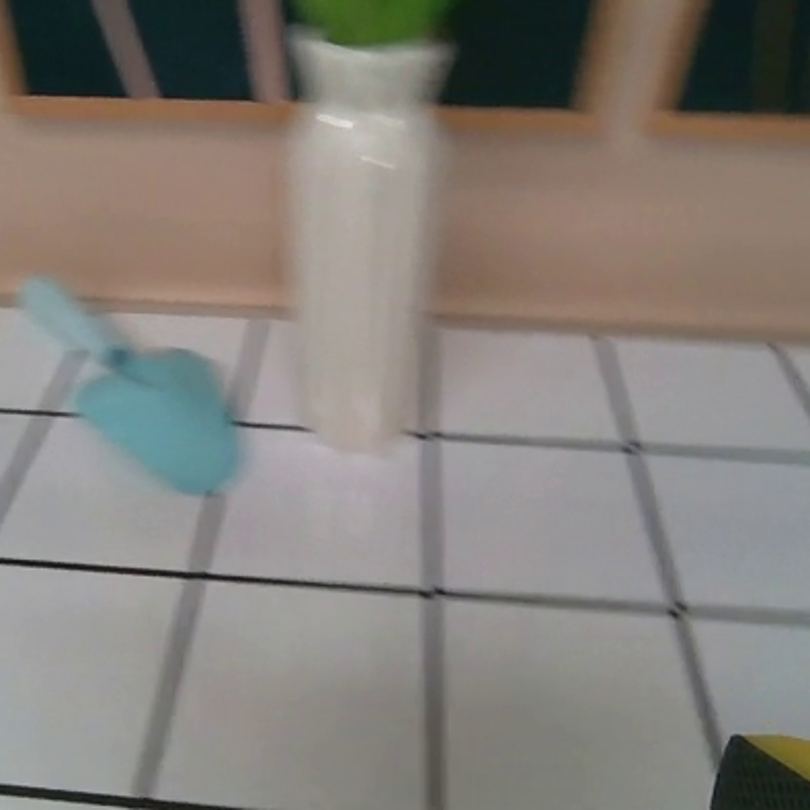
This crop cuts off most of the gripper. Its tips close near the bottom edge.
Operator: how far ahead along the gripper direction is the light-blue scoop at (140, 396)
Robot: It's 0.301 m.
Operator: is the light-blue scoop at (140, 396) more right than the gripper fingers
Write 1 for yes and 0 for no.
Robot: 0
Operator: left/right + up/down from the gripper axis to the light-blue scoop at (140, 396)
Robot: Shift 0.082 m left and 0.063 m down.
